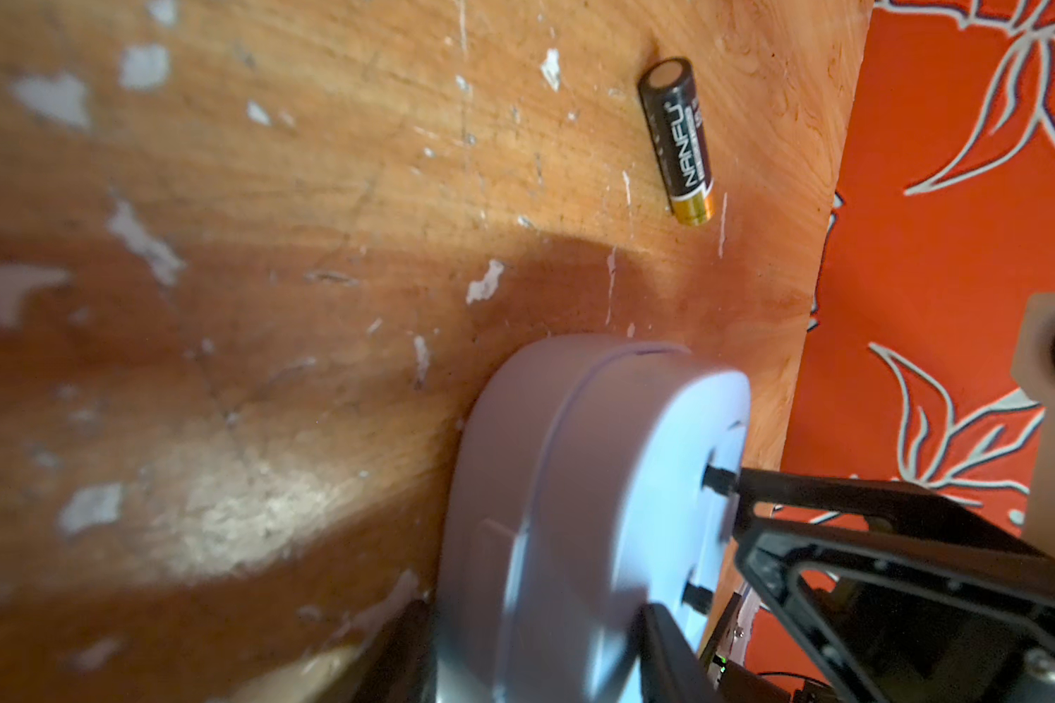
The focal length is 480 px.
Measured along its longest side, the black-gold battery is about 49 millimeters.
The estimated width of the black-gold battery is 14 millimeters.
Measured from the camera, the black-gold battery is 126 millimeters away.
